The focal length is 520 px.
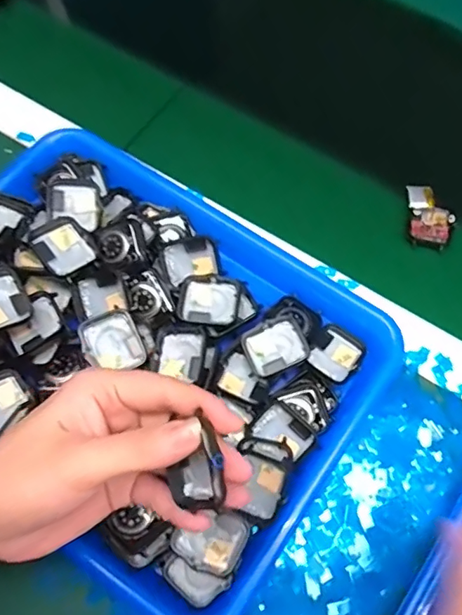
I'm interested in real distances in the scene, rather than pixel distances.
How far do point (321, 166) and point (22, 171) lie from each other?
27.2cm

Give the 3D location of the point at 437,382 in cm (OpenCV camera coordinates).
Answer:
(15.3, 5.6, 37.1)

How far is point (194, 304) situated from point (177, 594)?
193mm

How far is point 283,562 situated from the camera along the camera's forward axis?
0.321 meters

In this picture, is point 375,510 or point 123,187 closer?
point 375,510

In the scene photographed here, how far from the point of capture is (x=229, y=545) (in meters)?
0.314

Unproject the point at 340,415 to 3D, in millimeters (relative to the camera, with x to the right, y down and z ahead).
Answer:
(76, 75, 351)

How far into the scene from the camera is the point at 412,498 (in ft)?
1.108

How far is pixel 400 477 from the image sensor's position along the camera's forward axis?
1.130ft

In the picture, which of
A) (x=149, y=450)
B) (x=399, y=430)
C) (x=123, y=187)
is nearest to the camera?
(x=149, y=450)

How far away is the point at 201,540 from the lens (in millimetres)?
318

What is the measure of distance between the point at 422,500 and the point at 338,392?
0.305 feet

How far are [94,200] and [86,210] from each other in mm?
10

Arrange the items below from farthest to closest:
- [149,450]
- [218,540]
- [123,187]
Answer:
1. [123,187]
2. [218,540]
3. [149,450]

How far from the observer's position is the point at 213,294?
38.5 cm

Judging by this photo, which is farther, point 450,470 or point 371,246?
point 371,246

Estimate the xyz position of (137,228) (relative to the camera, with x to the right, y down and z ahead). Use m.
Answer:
(-0.066, -0.056, 0.386)

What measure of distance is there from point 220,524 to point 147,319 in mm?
150

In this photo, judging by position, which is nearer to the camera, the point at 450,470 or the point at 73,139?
the point at 450,470

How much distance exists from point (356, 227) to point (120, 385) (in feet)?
1.132

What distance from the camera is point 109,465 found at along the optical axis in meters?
0.235

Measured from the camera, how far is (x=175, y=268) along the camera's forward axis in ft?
1.298

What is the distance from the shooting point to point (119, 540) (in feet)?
1.027
